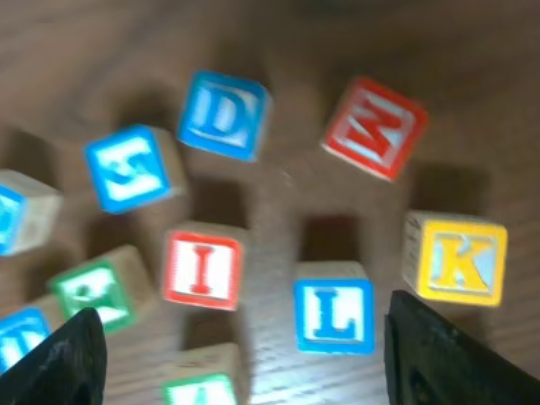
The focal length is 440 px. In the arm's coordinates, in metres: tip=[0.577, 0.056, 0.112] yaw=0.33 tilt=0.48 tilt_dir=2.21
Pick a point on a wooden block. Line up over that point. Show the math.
Wooden block: pixel (453, 256)
Where the gripper would land: (272, 258)
Error right in the picture ≈ 0.071 m
Error up in the picture ≈ 0.007 m
Picture right, in the arm's axes = (cos(yaw), sin(yaw)) = (cos(0.33), sin(0.33)) = (0.946, 0.324)
Picture up, in the arm's axes = (-sin(yaw), cos(yaw)) = (-0.324, 0.946)
Move = error right × picture right + error up × picture up = 0.071 × (0.946, 0.324) + 0.007 × (-0.324, 0.946) = (0.065, 0.030) m
New position = tip + move = (0.577, 0.056) + (0.065, 0.030) = (0.642, 0.086) m
Distance to move = √(0.065² + 0.030²) = 0.072 m
Lined up to begin with (within 0.02 m)? 0.072 ≥ 0.02, so no
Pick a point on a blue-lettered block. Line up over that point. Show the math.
Blue-lettered block: pixel (221, 128)
Where the gripper would land: (272, 258)
Error right in the picture ≈ -0.019 m
Error up in the picture ≈ 0.057 m
Picture right, in the arm's axes = (cos(yaw), sin(yaw)) = (cos(0.33), sin(0.33)) = (0.946, 0.324)
Picture up, in the arm's axes = (-sin(yaw), cos(yaw)) = (-0.324, 0.946)
Move = error right × picture right + error up × picture up = -0.019 × (0.946, 0.324) + 0.057 × (-0.324, 0.946) = (-0.036, 0.048) m
New position = tip + move = (0.577, 0.056) + (-0.036, 0.048) = (0.541, 0.104) m
Distance to move = √((-0.036)² + 0.048²) = 0.060 m
Lined up to begin with (within 0.02 m)? 0.060 ≥ 0.02, so no
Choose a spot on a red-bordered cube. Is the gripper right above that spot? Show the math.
Red-bordered cube: pixel (378, 124)
Where the gripper would land: (272, 258)
Error right in the picture ≈ 0.043 m
Error up in the picture ≈ 0.057 m
Picture right, in the arm's axes = (cos(yaw), sin(yaw)) = (cos(0.33), sin(0.33)) = (0.946, 0.324)
Picture up, in the arm's axes = (-sin(yaw), cos(yaw)) = (-0.324, 0.946)
Move = error right × picture right + error up × picture up = 0.043 × (0.946, 0.324) + 0.057 × (-0.324, 0.946) = (0.022, 0.068) m
New position = tip + move = (0.577, 0.056) + (0.022, 0.068) = (0.599, 0.124) m
Distance to move = √(0.022² + 0.068²) = 0.071 m
Lined up (within 0.02 m)? 0.071 ≥ 0.02, so no
